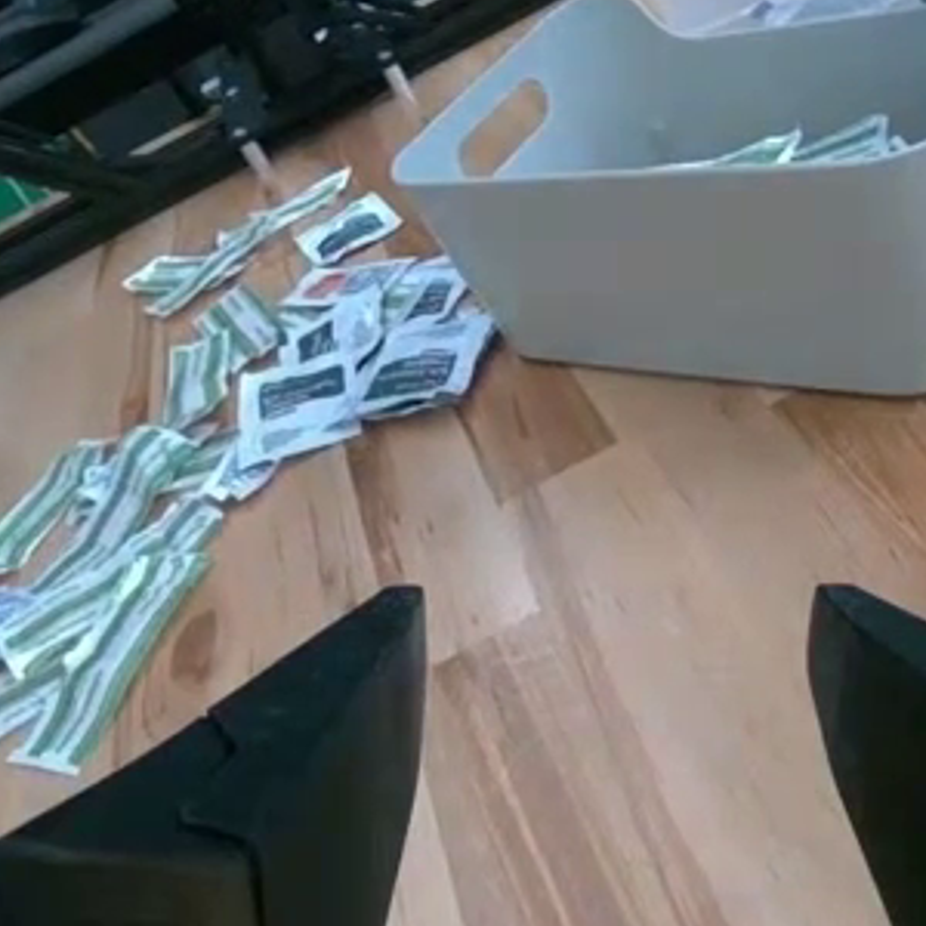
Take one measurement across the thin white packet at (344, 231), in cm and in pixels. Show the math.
Real size: about 5.3 cm
Edges: (303, 252), (391, 208)
Size in pixels = sqrt((391 - 303)^2 + (252 - 208)^2) = 98 px
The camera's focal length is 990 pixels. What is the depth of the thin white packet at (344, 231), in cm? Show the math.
Distance from the camera = focal length * real size / size in pixels = 990 * 5.3 / 98 = 53.5 cm
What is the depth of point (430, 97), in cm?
63.7
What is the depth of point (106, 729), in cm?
31.6
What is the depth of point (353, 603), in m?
0.31
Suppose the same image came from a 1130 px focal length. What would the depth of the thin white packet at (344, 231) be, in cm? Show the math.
Distance from the camera = focal length * real size / size in pixels = 1130 * 5.3 / 98 = 61.1 cm
